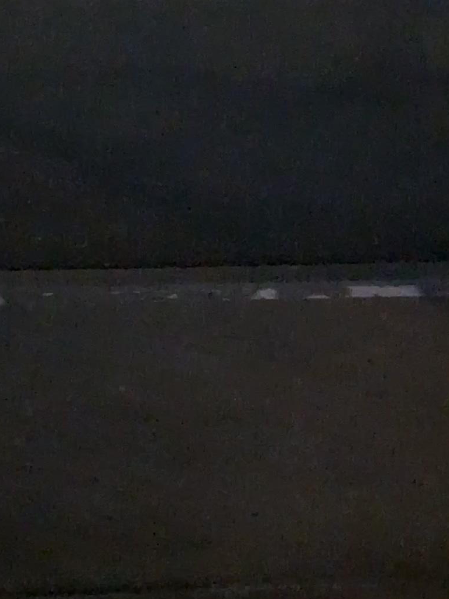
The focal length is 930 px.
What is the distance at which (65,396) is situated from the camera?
205 centimetres

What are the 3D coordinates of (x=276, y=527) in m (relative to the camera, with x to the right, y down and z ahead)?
(0.10, 0.43, 1.74)

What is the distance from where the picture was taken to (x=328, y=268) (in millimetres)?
2552

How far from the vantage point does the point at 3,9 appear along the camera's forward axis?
469cm

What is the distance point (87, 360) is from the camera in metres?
2.15

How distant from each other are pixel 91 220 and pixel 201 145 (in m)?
0.66

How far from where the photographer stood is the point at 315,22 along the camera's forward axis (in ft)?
15.4

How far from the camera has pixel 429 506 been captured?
179cm

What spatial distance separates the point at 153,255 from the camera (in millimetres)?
2834

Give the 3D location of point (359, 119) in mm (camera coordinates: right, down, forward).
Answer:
(536, -714, 3692)

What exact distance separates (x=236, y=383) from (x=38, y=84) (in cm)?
225

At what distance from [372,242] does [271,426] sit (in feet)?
3.52

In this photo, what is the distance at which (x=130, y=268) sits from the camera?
8.70 ft

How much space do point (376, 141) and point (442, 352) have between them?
1.52 metres

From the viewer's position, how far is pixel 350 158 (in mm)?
3394

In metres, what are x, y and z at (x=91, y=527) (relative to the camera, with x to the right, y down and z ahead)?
(-0.25, 0.43, 1.74)
